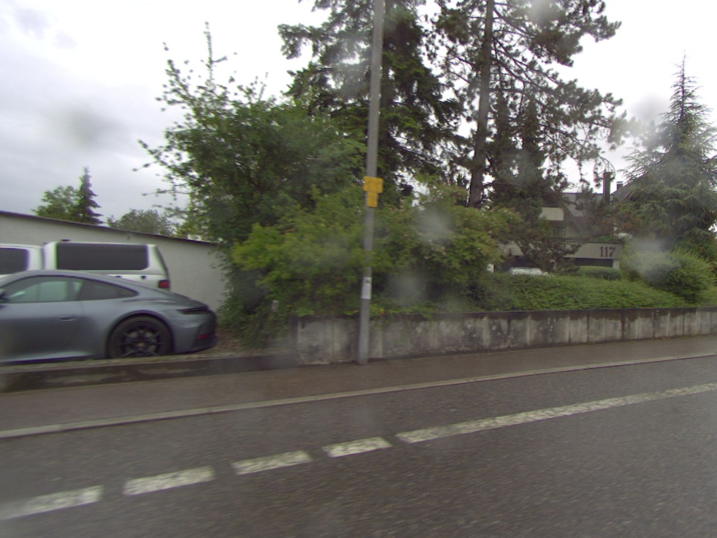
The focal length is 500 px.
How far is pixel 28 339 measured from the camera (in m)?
6.27

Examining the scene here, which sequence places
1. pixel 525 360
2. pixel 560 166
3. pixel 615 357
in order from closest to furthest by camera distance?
pixel 615 357 < pixel 525 360 < pixel 560 166

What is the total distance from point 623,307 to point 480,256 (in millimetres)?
3630

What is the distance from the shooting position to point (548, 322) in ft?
29.3

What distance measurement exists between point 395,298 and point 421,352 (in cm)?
105

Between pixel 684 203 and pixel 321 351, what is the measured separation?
2047 centimetres

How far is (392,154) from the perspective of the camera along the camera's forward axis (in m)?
11.3

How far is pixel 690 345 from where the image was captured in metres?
9.09

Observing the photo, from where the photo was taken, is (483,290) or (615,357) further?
(483,290)

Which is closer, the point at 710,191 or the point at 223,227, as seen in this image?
the point at 223,227

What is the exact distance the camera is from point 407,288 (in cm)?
900

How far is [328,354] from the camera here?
7123mm

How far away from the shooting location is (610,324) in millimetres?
9591

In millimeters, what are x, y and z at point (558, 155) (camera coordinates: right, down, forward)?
(4580, -2493, 10997)

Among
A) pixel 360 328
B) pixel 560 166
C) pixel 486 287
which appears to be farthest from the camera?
pixel 560 166

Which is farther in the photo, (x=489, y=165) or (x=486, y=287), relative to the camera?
(x=489, y=165)

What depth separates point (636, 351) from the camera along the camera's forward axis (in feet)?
28.0

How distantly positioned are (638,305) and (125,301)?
9463 millimetres

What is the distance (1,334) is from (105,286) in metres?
1.15

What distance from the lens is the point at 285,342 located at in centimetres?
725

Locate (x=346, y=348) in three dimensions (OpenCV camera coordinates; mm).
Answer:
(-162, 1109, 7238)

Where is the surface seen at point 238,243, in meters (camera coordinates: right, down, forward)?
(-1.83, -0.38, 7.91)

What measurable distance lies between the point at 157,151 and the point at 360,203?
12.5 ft
